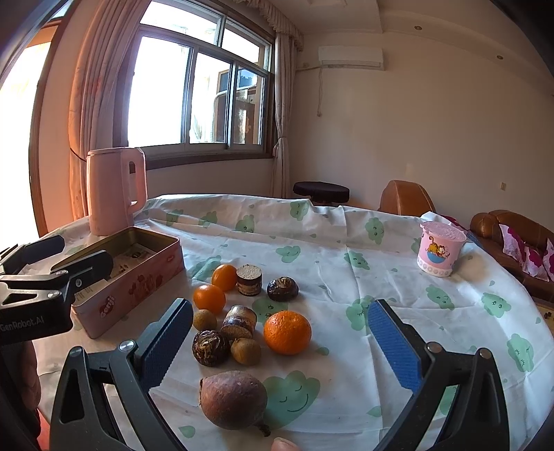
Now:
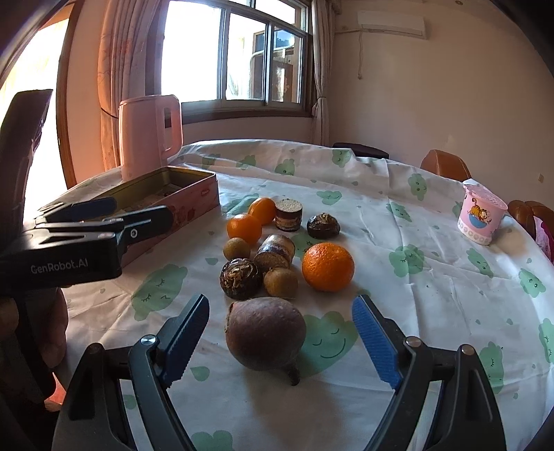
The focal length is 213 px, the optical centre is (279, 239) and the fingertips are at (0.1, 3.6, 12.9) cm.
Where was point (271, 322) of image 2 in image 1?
[232, 398]
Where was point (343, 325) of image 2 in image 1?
[305, 382]
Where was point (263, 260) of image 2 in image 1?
[228, 331]
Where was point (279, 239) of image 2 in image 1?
[241, 311]
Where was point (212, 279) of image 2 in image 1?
[185, 347]
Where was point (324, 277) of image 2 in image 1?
[283, 345]
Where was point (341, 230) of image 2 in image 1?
[300, 290]
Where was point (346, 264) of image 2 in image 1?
[303, 331]
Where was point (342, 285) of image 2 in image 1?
[301, 348]
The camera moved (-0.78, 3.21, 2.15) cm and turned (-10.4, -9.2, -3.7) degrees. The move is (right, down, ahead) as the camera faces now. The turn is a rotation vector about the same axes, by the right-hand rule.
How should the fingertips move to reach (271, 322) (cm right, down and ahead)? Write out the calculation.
Same point in image 1: (232, 398)
Lens distortion: too large to triangulate
Depth by eye ≈ 9.7 cm
Right of the camera ≈ -0.4 cm
Down from the camera ≈ 4.0 cm
Offset = (right, down, depth) − fingertips = (-0.4, 4.0, 9.7) − (0.1, 3.6, 12.9) = (-0.5, 0.4, -3.2) cm
Between the fingers? maybe
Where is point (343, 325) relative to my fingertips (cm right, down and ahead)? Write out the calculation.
Same point in image 1: (305, 382)
Lens distortion: too large to triangulate
Depth by eye ≈ 14.9 cm
Right of the camera ≈ 5.0 cm
Down from the camera ≈ 6.7 cm
Offset = (right, down, depth) − fingertips = (5.0, 6.7, 14.9) − (0.1, 3.6, 12.9) = (4.9, 3.1, 2.0) cm
Between the fingers? no
